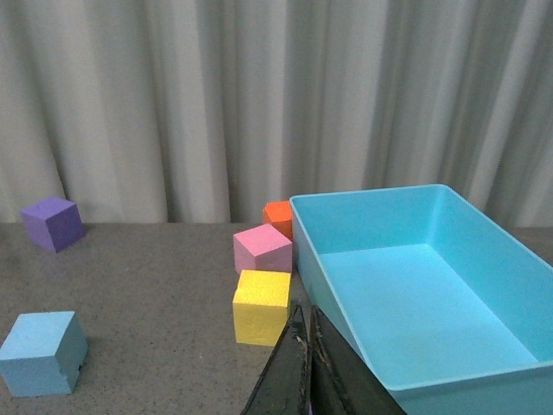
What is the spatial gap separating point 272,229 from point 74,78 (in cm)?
36.1

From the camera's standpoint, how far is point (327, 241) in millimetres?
596

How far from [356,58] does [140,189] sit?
0.391 meters

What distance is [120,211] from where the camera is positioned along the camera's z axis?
0.679 meters

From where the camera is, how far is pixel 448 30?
577 millimetres

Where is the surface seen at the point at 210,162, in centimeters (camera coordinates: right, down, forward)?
(-10.4, -7.1, 63.9)

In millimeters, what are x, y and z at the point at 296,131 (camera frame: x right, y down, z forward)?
(32, -123, 662)

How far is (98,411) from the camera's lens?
14.39 inches

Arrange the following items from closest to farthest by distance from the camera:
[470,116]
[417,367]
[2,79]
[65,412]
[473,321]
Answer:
[65,412] → [417,367] → [473,321] → [2,79] → [470,116]

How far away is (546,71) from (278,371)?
712mm

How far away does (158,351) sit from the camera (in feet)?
1.416

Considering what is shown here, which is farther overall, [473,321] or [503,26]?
[503,26]

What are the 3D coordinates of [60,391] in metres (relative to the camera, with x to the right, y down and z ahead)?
(-0.213, 0.180, 0.378)

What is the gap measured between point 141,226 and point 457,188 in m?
0.549

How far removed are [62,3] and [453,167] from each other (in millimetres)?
635

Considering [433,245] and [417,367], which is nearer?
[417,367]

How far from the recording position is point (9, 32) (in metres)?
0.541

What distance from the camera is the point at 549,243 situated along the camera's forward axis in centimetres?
63.9

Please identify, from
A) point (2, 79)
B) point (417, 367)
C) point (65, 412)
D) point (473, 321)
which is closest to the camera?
point (65, 412)

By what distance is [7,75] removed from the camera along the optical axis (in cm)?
55.6

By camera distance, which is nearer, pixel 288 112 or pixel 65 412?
pixel 65 412

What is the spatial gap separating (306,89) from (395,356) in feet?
1.369

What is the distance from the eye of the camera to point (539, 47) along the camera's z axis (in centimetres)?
58.8
